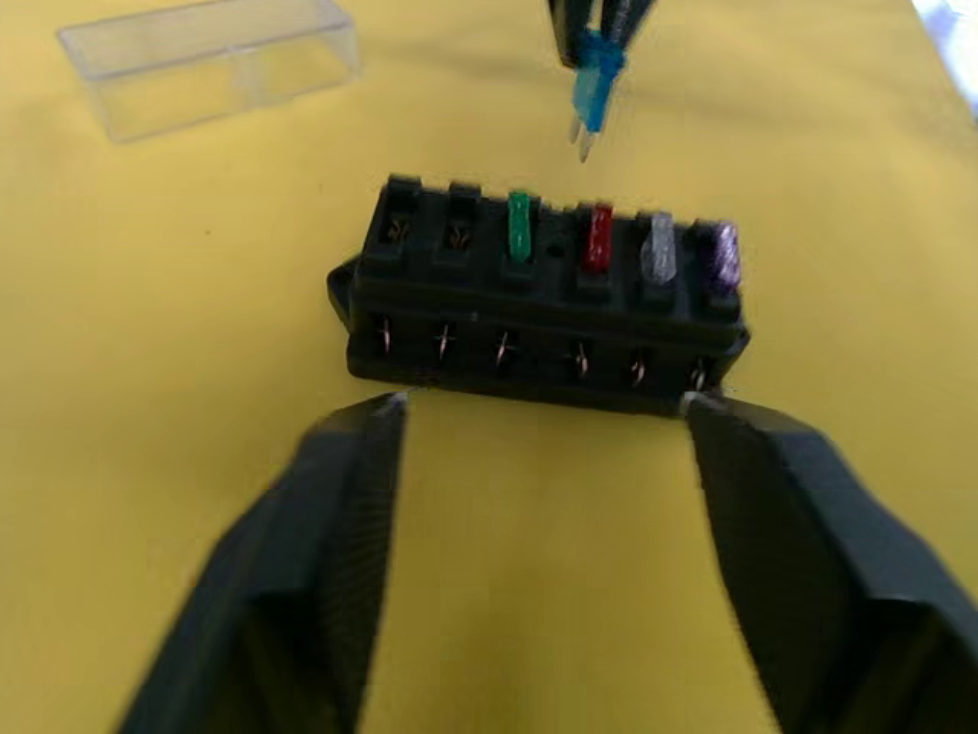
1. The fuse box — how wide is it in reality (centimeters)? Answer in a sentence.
That'd be about 4.8 centimeters.
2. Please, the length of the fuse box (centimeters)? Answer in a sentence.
I'd say 10.5 centimeters.
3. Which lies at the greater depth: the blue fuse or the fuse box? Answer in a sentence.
My answer is the fuse box.
